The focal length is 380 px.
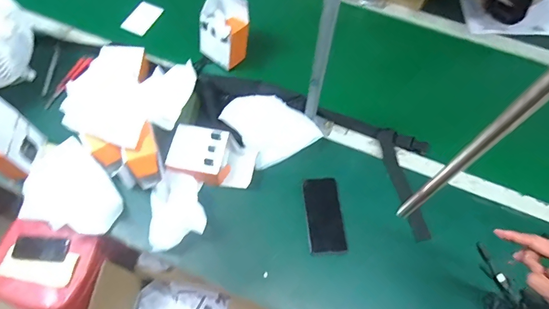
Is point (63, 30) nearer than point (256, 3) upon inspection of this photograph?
Yes

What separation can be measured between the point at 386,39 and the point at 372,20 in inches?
2.54

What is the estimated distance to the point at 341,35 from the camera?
108.5cm

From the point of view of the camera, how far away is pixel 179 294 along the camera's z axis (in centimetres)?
128.4

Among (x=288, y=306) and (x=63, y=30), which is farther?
(x=63, y=30)

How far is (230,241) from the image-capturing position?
0.73m

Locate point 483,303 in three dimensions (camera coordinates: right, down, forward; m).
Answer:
(0.387, 0.276, 0.717)

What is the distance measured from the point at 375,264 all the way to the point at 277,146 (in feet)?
1.04

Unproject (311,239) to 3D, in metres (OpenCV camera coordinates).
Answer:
(0.074, 0.171, 0.758)

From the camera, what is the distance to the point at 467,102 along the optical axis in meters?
1.06

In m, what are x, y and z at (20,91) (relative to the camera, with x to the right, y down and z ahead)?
(-0.644, -0.160, 0.929)

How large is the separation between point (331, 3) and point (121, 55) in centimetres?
49.7

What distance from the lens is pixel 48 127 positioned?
81.6cm

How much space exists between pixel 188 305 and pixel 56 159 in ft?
2.41

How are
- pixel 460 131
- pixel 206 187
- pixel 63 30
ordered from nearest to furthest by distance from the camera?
pixel 206 187, pixel 63 30, pixel 460 131

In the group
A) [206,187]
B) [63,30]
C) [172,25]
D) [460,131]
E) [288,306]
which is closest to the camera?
[288,306]

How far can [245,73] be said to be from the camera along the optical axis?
1035 mm

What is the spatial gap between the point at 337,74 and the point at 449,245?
22.15 inches

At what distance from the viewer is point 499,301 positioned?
716 mm

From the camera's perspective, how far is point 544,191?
117.2cm

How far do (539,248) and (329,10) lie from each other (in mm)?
431

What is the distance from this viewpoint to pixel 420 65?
1063mm
